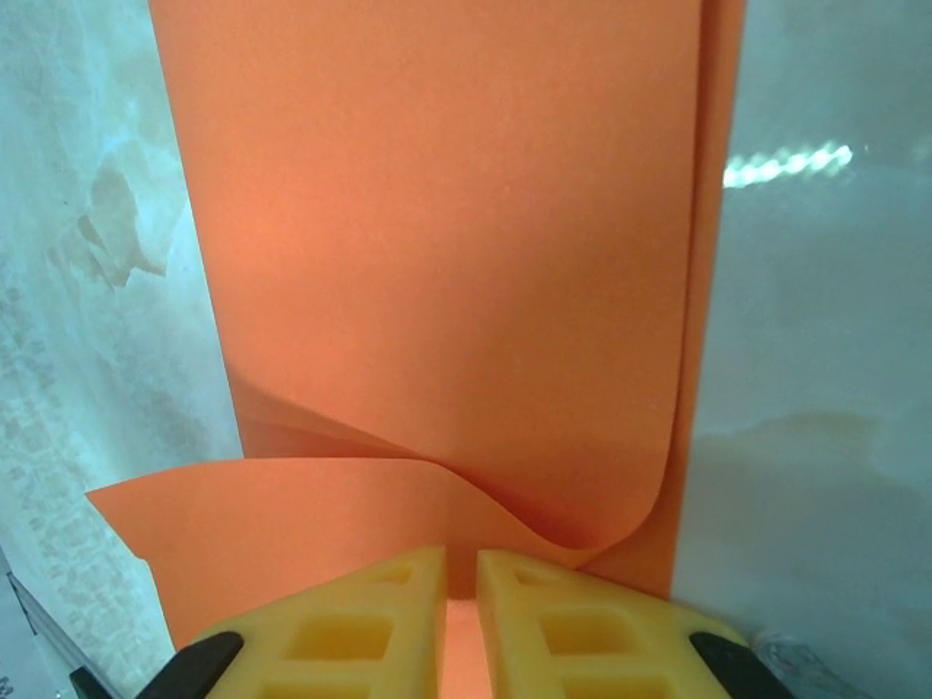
1. Tell me how to nudge the arm so it's aiming right at the orange sheet seen at (457,243). I need it in centimetres.
left: 0.2, up: 5.3
